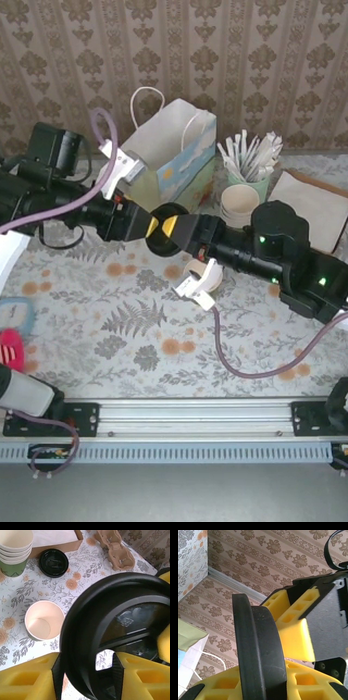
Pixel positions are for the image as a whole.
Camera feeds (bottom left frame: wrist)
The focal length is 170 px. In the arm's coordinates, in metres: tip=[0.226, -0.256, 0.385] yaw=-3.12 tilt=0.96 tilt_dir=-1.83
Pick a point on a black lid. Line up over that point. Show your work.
Black lid: pixel (117, 616)
Where the gripper would land: (88, 659)
Offset right in the image ≈ 0.009 m
Offset up in the image ≈ 0.020 m
Image right, in the arm's axes = (cos(yaw), sin(yaw)) = (cos(-3.12), sin(-3.12)) = (-1.000, -0.022)
Image up, in the arm's axes = (-sin(yaw), cos(yaw)) = (0.022, -1.000)
Move = offset right · image right + offset up · image up = 0.009 · (-1.000, -0.022) + 0.020 · (0.022, -1.000) = (-0.009, -0.020) m
Goal = tip + move = (0.226, -0.256) + (-0.009, -0.020) = (0.217, -0.276) m
Distance to move = √((-0.009)² + (-0.020)²) = 0.022 m
Lined up before the move (within 0.02 m)? 0.022 ≥ 0.02, so no
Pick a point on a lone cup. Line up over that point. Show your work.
Lone cup: pixel (44, 622)
Where the gripper would land: (88, 659)
Offset right in the image ≈ 0.020 m (measured parallel to the ground, though from here the point appears left of the landing spot)
Offset up in the image ≈ 0.136 m
Image right, in the arm's axes = (cos(yaw), sin(yaw)) = (cos(-3.12), sin(-3.12)) = (-1.000, -0.022)
Image up, in the arm's axes = (-sin(yaw), cos(yaw)) = (0.022, -1.000)
Move = offset right · image right + offset up · image up = 0.020 · (-1.000, -0.022) + 0.136 · (0.022, -1.000) = (-0.017, -0.136) m
Goal = tip + move = (0.226, -0.256) + (-0.017, -0.136) = (0.209, -0.392) m
Distance to move = √((-0.017)² + (-0.136)²) = 0.137 m
Lined up before the move (within 0.02 m)? 0.137 ≥ 0.02, so no
